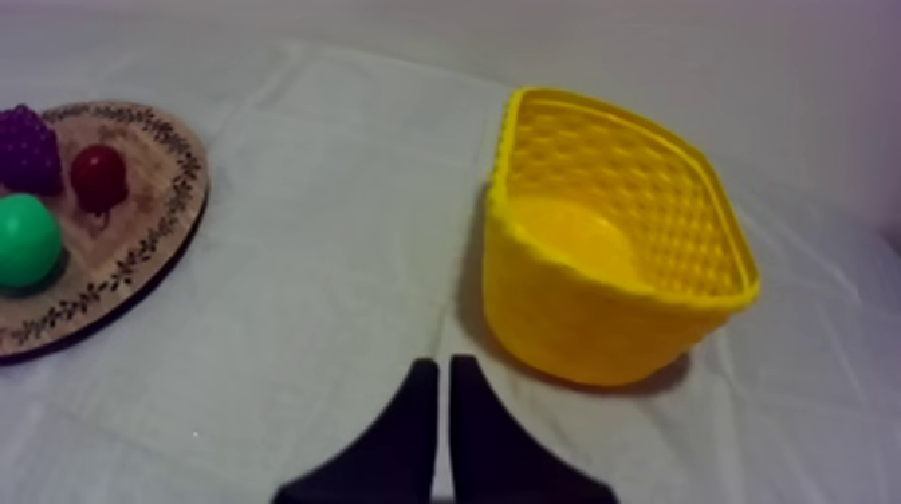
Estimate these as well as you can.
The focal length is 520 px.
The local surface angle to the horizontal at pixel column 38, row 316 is 7°.
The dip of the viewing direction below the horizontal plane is 43°.
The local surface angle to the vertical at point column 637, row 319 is 5°.
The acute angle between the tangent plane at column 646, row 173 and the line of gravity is 8°.
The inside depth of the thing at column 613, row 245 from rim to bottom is 10 centimetres.
